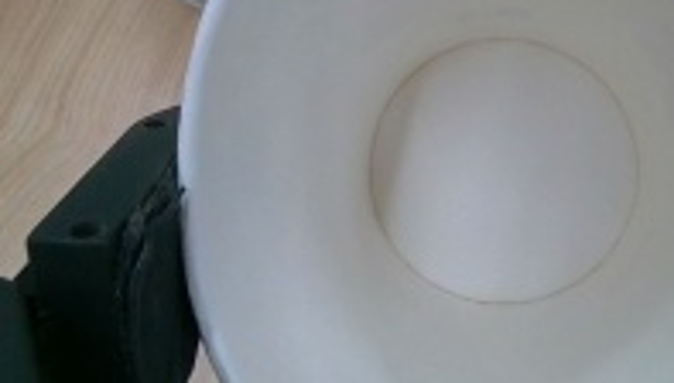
[request] Depth ordering question: pixel <487, 241> in front of pixel <378, 32> relative to the camera? Answer yes or no.
[reply] no
[request] Tell me the distance from the viewpoint to pixel <340, 111>.
[reply] The camera is 112 millimetres from pixel <340, 111>.
[request] distance camera pixel <83, 145>
[reply] About 239 millimetres.
[request] How far back from the lens is pixel <8, 247>?
[reply] 227 millimetres.
